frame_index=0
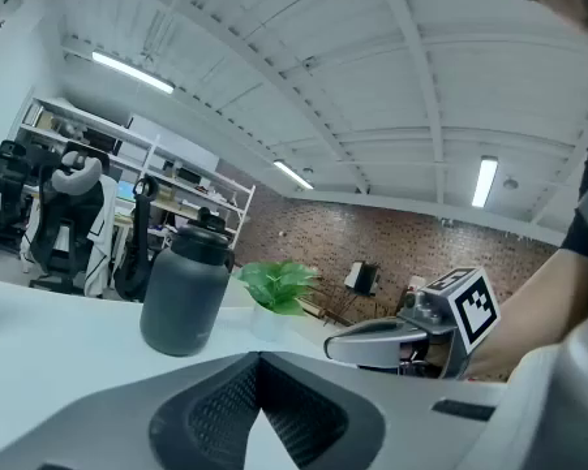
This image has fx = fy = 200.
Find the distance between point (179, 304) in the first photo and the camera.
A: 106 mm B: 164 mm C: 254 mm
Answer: C
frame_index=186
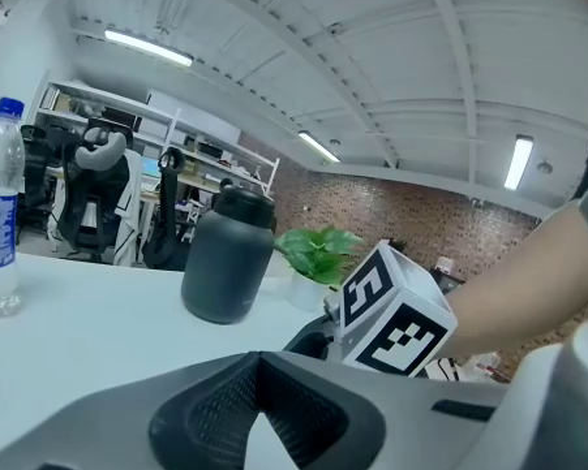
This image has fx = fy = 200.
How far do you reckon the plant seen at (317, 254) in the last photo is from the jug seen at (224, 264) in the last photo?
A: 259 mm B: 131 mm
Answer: A
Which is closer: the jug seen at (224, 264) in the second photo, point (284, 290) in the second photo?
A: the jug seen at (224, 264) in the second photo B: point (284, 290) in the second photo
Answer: A
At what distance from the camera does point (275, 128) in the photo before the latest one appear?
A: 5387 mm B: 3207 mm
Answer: B
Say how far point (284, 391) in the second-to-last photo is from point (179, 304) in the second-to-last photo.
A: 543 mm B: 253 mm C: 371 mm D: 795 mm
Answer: B
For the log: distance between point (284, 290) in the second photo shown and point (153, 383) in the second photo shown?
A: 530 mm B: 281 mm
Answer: A
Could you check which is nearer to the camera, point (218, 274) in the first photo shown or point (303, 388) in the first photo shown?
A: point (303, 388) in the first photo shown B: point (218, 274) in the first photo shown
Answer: A
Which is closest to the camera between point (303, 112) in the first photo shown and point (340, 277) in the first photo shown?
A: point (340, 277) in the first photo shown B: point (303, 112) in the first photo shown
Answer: B
